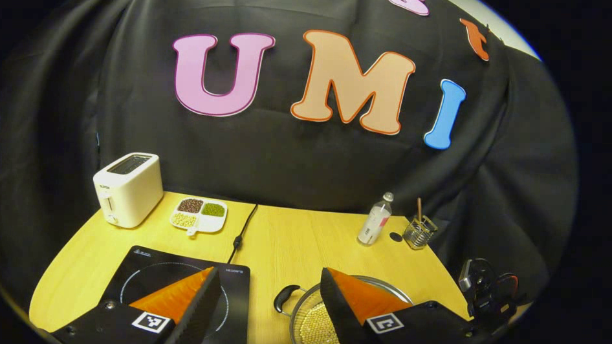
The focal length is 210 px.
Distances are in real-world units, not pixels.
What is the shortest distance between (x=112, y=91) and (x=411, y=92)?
930 millimetres

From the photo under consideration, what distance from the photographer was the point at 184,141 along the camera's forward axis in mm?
514

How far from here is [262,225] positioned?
1.767 ft

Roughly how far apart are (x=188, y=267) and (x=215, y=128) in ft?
1.33

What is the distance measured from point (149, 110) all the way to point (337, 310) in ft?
2.17

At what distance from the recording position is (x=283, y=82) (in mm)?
492

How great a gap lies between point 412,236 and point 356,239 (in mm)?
206

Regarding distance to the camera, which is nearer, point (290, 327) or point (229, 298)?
point (290, 327)

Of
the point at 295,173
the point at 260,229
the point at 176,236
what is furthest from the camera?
the point at 295,173

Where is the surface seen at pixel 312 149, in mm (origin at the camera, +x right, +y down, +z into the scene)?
(21, -74, 587)

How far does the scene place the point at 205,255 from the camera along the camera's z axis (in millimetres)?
377

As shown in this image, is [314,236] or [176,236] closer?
[176,236]

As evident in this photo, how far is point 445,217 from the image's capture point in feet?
2.42

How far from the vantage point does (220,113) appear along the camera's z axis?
1.648ft

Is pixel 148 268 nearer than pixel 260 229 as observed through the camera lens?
Yes

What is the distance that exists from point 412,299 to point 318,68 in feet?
2.30

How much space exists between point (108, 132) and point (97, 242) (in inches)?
16.49

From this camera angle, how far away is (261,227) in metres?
0.53

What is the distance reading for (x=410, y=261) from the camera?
1.692 feet

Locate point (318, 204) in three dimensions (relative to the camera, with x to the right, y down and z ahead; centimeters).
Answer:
(4.4, 12.2, 67.6)

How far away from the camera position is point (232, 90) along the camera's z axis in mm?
481

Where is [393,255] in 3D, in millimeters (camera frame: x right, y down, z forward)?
(273, 271, 534)

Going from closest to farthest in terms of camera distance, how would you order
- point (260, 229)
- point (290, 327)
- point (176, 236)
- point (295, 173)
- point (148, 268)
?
point (290, 327), point (148, 268), point (176, 236), point (260, 229), point (295, 173)
